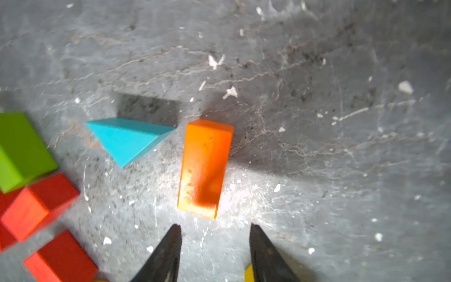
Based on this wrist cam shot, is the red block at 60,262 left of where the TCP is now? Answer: yep
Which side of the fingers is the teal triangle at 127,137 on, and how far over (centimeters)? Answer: left 6 centimeters
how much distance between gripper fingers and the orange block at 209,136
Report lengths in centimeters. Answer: 5 centimeters
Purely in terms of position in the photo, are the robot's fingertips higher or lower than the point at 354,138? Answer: lower
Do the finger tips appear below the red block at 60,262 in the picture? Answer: nope
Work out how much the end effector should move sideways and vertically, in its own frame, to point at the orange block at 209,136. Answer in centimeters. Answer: left 1 centimeter; up 5 centimeters
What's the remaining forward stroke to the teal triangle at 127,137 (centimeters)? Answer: 3 centimeters
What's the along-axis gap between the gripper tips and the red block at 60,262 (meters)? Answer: 0.03 meters
